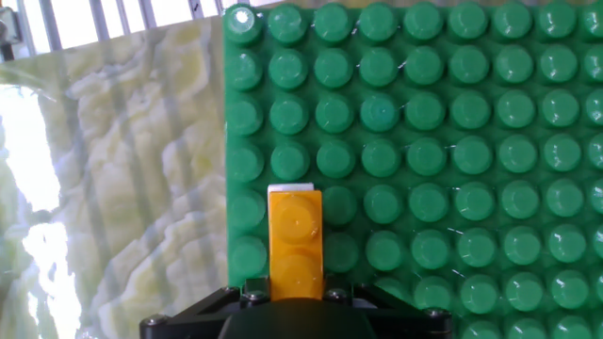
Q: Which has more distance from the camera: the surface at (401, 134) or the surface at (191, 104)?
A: The surface at (191, 104).
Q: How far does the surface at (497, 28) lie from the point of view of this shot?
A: 11.4 inches.
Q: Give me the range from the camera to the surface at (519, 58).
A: 11.4 inches.
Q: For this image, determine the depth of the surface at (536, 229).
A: 11.5 inches.
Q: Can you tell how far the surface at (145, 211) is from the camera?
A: 13.7 inches.
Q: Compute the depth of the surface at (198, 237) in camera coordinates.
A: 13.7 inches.
